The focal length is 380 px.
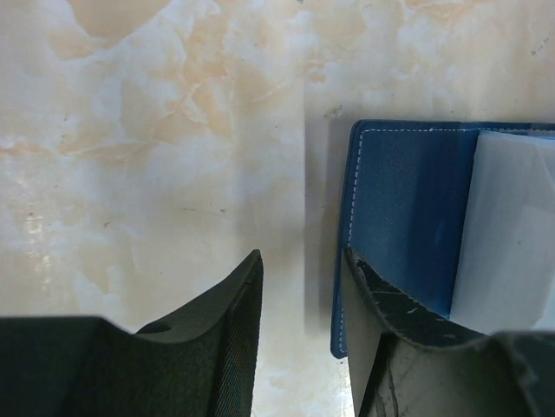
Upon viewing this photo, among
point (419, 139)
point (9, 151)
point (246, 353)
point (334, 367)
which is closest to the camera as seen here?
point (246, 353)

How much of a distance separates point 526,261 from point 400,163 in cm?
6.5

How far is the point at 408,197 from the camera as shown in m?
0.169

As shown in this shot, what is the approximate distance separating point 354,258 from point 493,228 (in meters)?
0.076

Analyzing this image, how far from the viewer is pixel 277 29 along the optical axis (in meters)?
0.146

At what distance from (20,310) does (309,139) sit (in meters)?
0.132

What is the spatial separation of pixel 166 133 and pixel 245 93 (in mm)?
34

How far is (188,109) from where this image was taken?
146mm

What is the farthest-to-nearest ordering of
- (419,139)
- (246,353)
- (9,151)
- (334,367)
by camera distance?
1. (334,367)
2. (419,139)
3. (9,151)
4. (246,353)

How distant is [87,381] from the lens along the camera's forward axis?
0.033 metres

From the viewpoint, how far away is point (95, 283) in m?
0.154

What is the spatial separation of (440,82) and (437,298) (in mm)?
106

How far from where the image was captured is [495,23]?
16.3 centimetres

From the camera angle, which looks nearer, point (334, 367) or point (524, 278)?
point (524, 278)

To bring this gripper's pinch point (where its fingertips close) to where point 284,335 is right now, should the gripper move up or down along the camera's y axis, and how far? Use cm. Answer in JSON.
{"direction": "down", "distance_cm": 4.1}

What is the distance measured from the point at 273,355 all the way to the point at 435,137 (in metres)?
0.126

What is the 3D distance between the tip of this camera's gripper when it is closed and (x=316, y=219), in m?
0.024

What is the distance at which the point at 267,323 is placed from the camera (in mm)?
174

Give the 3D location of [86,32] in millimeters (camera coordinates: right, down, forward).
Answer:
(-66, -61, 134)

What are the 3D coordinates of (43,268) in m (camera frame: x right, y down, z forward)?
(-0.089, 0.023, 0.148)

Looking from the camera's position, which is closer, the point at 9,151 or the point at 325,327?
the point at 9,151

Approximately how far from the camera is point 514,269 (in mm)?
150

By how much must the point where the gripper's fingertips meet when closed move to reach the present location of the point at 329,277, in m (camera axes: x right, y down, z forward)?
(0.013, 0.013, 0.026)

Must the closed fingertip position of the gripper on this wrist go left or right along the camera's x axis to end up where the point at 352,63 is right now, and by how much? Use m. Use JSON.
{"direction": "right", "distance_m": 0.021}

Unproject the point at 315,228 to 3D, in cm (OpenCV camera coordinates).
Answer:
(1.7, 0.9, 16.8)

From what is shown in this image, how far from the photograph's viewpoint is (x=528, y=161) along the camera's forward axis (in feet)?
0.468
